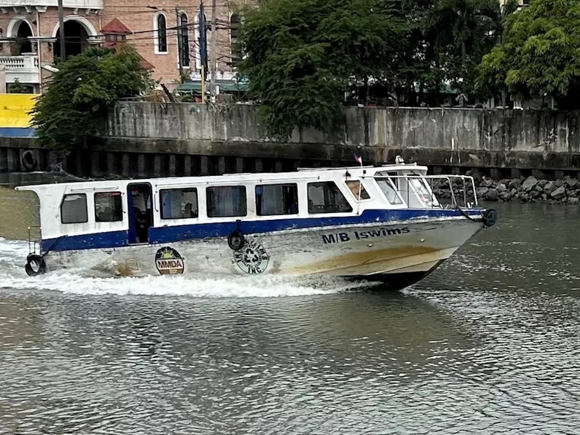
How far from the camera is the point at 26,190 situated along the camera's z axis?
28208mm

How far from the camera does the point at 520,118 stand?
140 feet

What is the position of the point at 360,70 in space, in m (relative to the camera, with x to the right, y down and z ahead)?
(2.77, -5.79, 46.14)

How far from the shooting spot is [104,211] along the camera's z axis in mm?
27190

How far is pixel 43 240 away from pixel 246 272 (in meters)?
5.10

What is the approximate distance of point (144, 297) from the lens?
2667cm

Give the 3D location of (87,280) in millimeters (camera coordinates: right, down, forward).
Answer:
(-4773, 1477, 27606)

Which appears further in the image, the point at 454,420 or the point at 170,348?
the point at 170,348

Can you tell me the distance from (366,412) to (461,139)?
26.1 m

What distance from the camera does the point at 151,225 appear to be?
26.9 metres

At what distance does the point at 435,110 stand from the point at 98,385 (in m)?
26.1

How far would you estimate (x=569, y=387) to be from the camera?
65.3 ft

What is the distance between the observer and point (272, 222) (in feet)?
85.2

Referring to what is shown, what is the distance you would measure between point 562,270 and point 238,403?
1270 cm

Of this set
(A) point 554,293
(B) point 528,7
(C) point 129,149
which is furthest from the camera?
(C) point 129,149

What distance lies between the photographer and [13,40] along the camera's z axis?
231 feet

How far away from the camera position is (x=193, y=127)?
49.6 meters

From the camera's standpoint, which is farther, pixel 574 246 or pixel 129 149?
pixel 129 149

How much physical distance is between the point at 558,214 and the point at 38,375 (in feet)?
72.8

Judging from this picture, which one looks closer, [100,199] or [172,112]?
[100,199]

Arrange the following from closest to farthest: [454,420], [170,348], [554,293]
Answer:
[454,420], [170,348], [554,293]

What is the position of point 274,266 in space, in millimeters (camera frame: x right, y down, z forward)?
(-347, 1096, 26388)

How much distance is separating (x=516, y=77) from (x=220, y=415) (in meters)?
25.8
